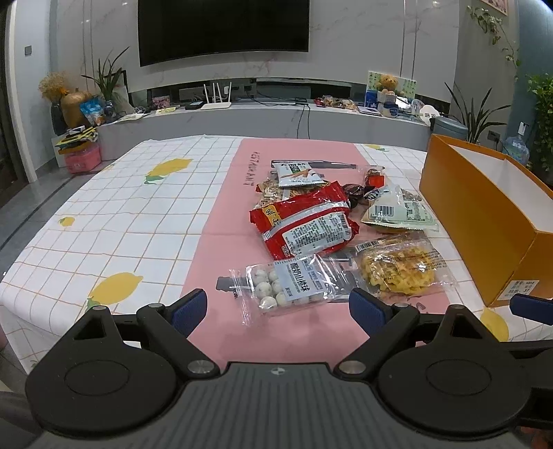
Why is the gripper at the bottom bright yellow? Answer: It isn't yellow; the gripper at the bottom is black.
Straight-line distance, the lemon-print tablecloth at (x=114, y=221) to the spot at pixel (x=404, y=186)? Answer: 20.0 inches
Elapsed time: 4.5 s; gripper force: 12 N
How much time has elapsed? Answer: 4.5 seconds have elapsed.
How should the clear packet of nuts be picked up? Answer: Grip it gently by an edge of the packaging so that it doesn't tear and the contents aren't crushed.
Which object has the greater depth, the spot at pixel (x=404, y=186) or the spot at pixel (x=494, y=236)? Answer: the spot at pixel (x=404, y=186)
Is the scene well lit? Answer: Yes, the room is bright and evenly lit.
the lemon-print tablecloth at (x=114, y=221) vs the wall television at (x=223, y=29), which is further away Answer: the wall television
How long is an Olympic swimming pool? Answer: An Olympic swimming pool is 50 metres long.
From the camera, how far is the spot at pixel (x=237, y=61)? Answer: 57.4 inches
